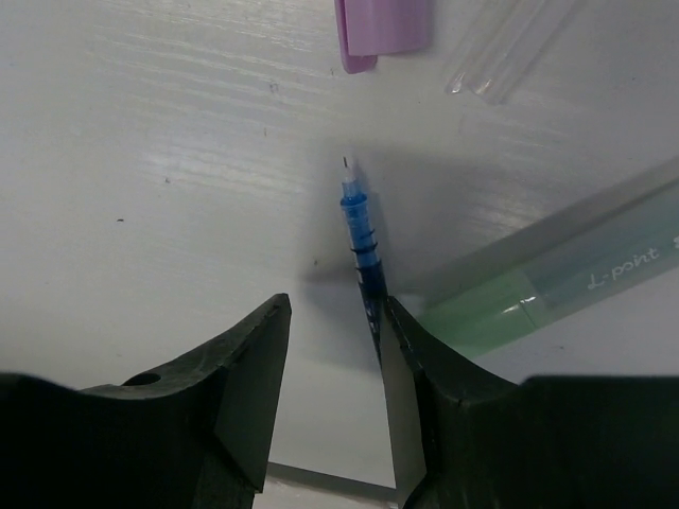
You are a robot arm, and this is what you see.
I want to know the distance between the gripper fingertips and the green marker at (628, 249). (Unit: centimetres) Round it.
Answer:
10 centimeters
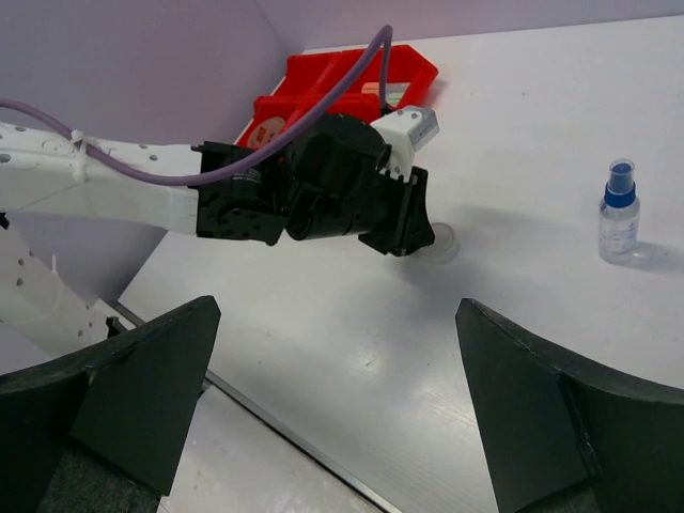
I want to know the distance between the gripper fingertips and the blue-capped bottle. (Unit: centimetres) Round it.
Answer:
33 centimeters
